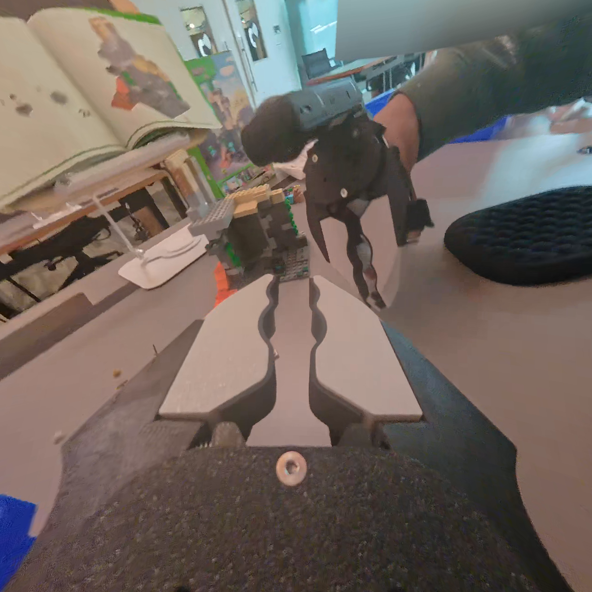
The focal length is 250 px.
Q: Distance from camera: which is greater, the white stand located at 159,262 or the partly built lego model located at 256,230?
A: the white stand
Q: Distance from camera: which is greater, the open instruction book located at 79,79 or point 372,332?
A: the open instruction book located at 79,79
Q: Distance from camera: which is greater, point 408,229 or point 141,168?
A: point 141,168
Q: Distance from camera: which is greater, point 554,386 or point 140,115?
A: point 140,115
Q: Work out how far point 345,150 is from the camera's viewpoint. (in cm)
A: 20.0 cm
